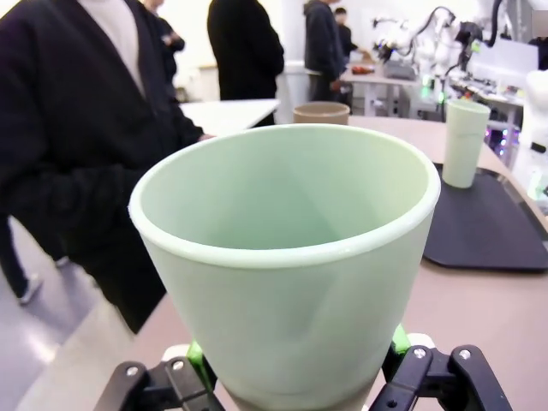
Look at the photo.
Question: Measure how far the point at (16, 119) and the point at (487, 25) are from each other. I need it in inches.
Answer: 46.1 in

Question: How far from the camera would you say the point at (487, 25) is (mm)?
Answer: 673 mm

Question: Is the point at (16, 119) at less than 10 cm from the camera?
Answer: no

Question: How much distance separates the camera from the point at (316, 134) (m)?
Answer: 0.109 m

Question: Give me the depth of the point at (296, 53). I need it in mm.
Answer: 3799 mm

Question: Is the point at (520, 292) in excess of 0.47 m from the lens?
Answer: no

